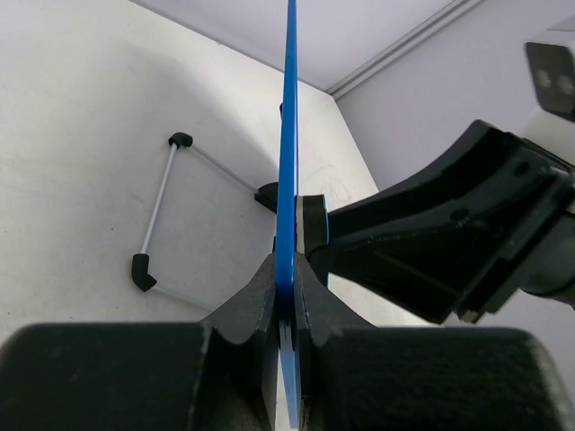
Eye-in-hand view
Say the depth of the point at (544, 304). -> Around 28.1 in
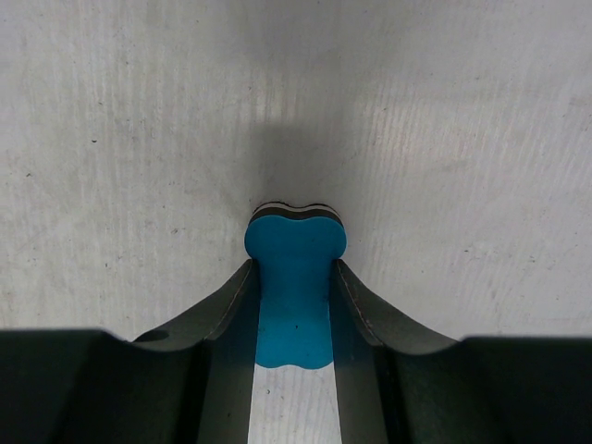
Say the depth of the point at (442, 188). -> Around 6.0 in
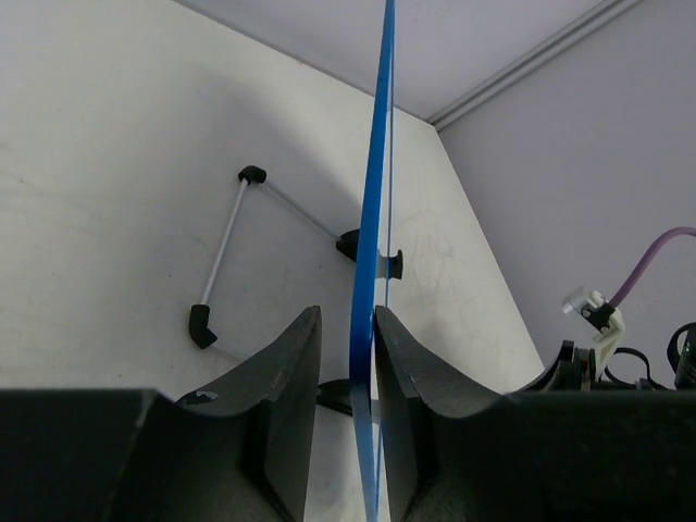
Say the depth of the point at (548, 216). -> Around 30.6 in
